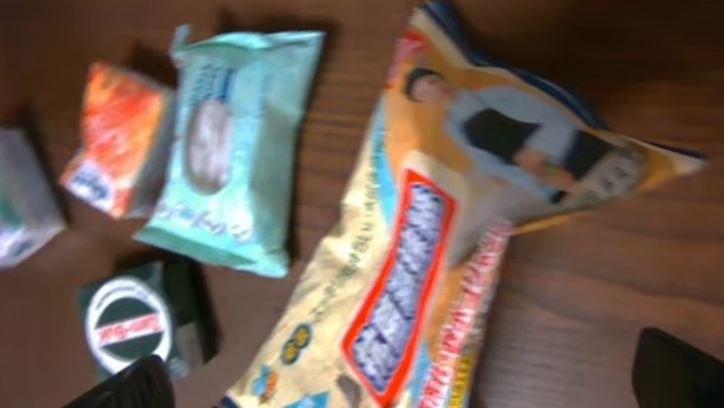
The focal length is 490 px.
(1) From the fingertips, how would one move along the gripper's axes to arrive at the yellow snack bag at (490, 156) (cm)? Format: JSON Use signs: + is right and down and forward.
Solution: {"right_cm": 3.2, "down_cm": -2.2, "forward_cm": 7.7}
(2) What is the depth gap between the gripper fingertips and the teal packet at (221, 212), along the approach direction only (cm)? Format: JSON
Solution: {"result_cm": 13.8}
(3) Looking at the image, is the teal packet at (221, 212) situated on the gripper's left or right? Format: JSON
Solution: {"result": "left"}
